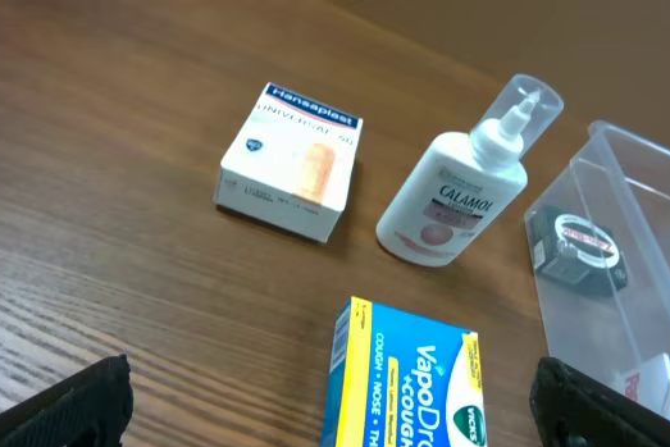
Input: If a pan meant to centre the container @ column 650, row 309 went the right way but far too far, which edge of the view would the container @ column 650, row 309 drift toward, left or right?
Output: left
Input: Suppose you stand behind the camera facing the same way. Which shoulder, right or left, is the container @ column 650, row 309 farther from?
Output: left
